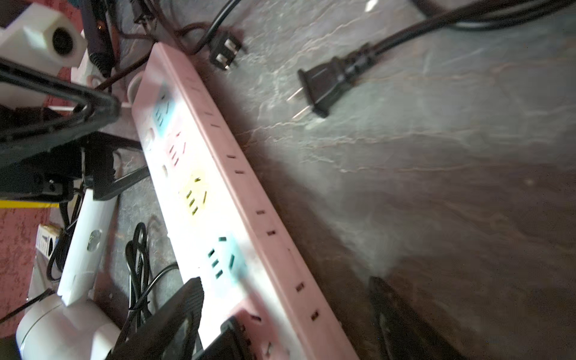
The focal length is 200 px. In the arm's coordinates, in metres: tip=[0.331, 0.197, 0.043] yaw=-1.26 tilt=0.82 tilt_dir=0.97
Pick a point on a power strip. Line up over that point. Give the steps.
Power strip: at (232, 244)
Going straight down, the gripper lands at: (286, 290)
Offset right in the picture ≈ -0.032 m
Offset up in the picture ≈ 0.017 m
Picture right, in the arm's axes = (cos(yaw), sin(yaw)) = (cos(-1.26), sin(-1.26)) = (0.306, -0.952)
Picture up, in the arm's axes = (-sin(yaw), cos(yaw)) = (0.952, 0.306)
Move = offset right × picture right + offset up × picture up = -0.032 × (0.306, -0.952) + 0.017 × (0.952, 0.306) = (0.006, 0.036) m
Goal = tip + move = (0.331, 0.197) + (0.006, 0.036) = (0.337, 0.233) m
Length of the move = √(0.006² + 0.036²) = 0.036 m
Lined up before the move (within 0.02 m)? 0.036 ≥ 0.02, so no
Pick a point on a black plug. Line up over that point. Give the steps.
Black plug: at (225, 45)
Going straight down, the gripper lands at: (286, 290)
Offset right in the picture ≈ -0.067 m
Offset up in the picture ≈ 0.158 m
Picture right, in the arm's axes = (cos(yaw), sin(yaw)) = (cos(-1.26), sin(-1.26)) = (0.306, -0.952)
Picture up, in the arm's axes = (-sin(yaw), cos(yaw)) = (0.952, 0.306)
Move = offset right × picture right + offset up × picture up = -0.067 × (0.306, -0.952) + 0.158 × (0.952, 0.306) = (0.130, 0.112) m
Goal = tip + move = (0.331, 0.197) + (0.130, 0.112) = (0.461, 0.309) m
Length of the move = √(0.130² + 0.112²) = 0.172 m
Lined up before the move (within 0.02 m)? 0.172 ≥ 0.02, so no
